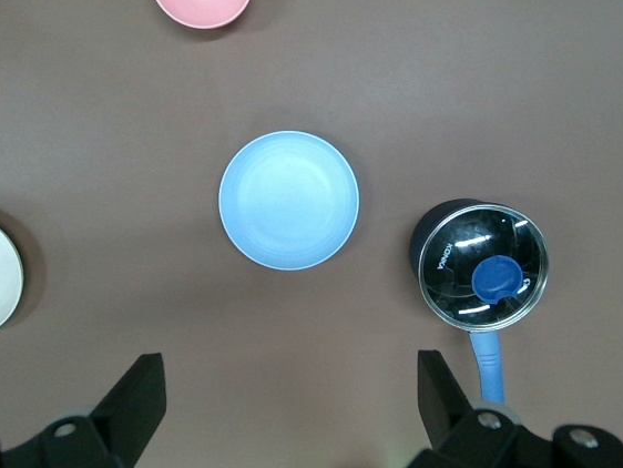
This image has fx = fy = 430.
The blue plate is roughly 0.199 meters across.
